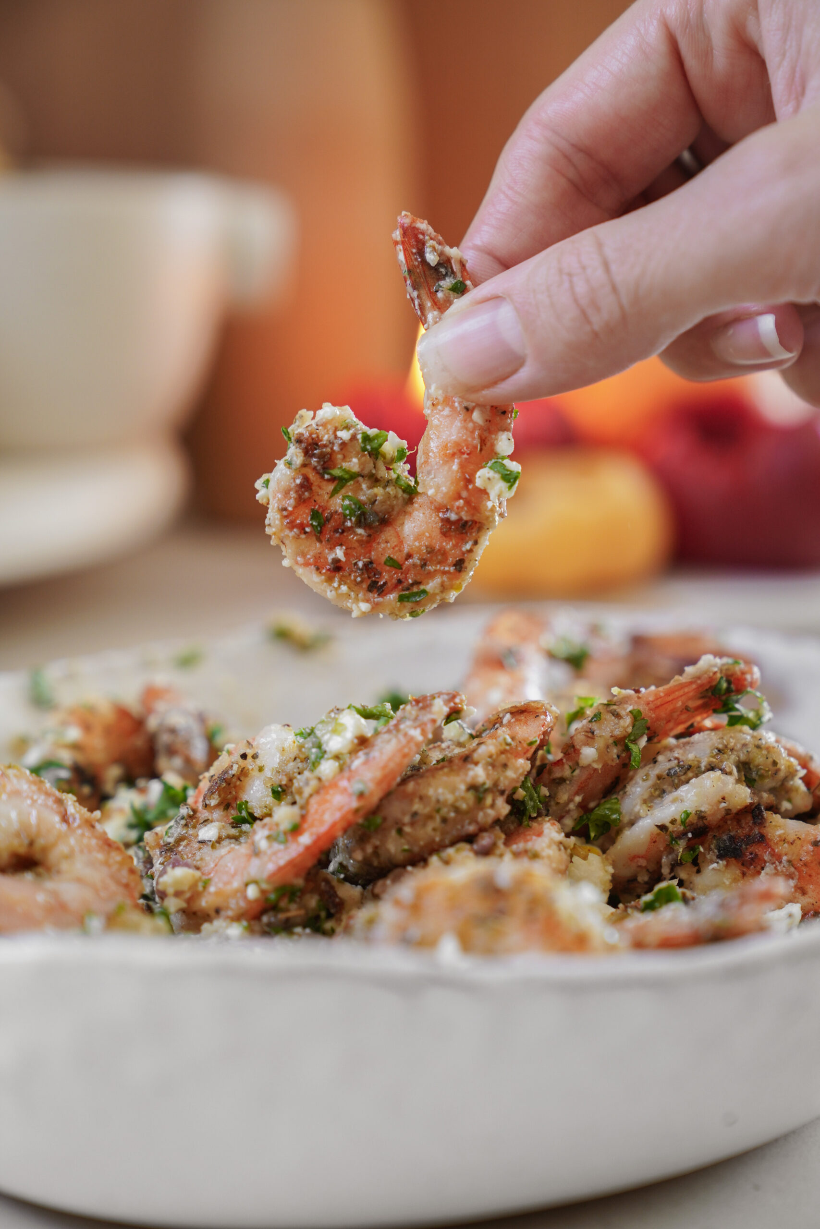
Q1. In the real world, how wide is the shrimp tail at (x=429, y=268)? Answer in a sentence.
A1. It's about 1.0 cm across.

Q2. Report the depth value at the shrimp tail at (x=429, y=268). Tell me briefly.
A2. About 29.9 cm from the camera.

